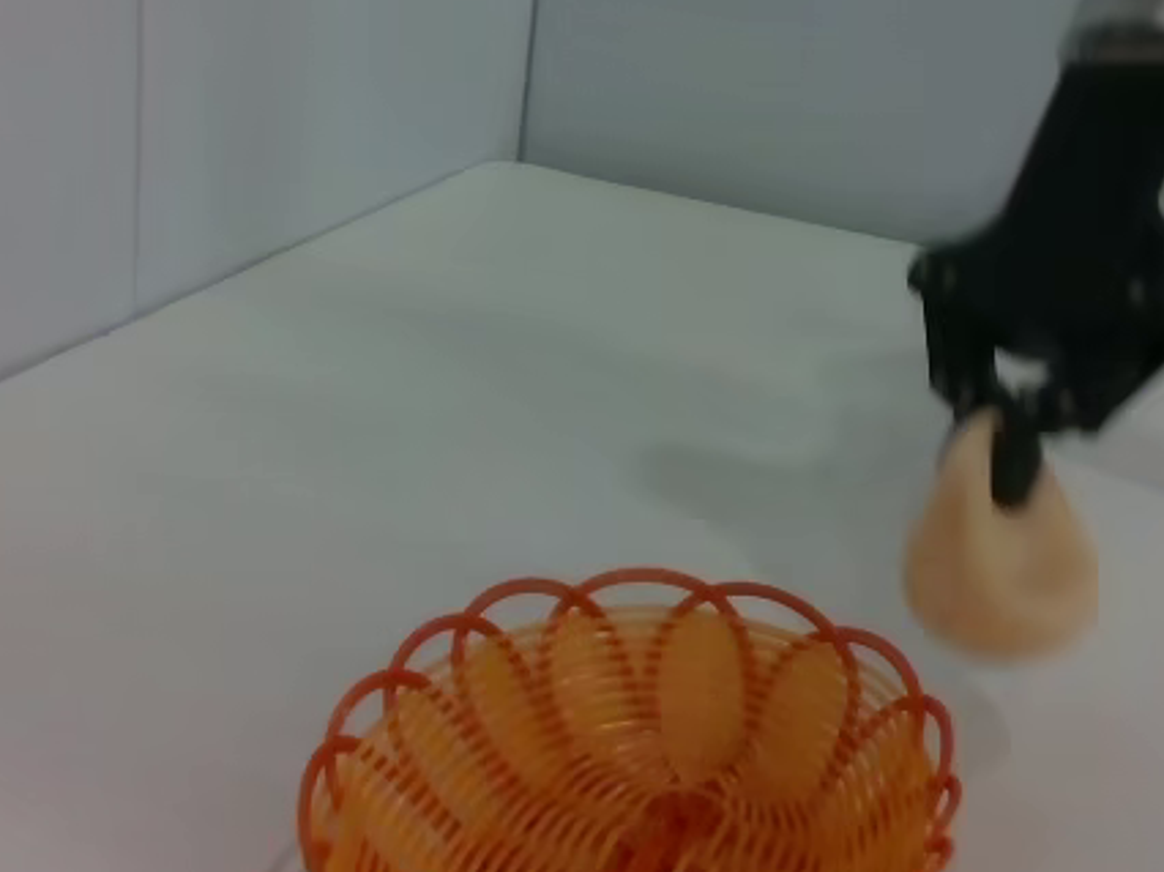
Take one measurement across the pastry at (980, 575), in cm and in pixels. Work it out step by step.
Actual size ≈ 5.9 cm
Opposite edges: (931, 634), (1059, 484)
Apparent size = √((1059 − 931)² + (634 − 484)²) = 197 px
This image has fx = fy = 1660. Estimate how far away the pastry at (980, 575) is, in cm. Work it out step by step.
Depth = focal length × actual size / apparent size = 1660 × 5.9 / 197 = 49.7 cm
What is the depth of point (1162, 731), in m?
0.50
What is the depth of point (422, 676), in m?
0.38
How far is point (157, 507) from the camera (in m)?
0.56
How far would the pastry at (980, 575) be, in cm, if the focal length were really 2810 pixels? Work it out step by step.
Depth = focal length × actual size / apparent size = 2810 × 5.9 / 197 = 84.2 cm
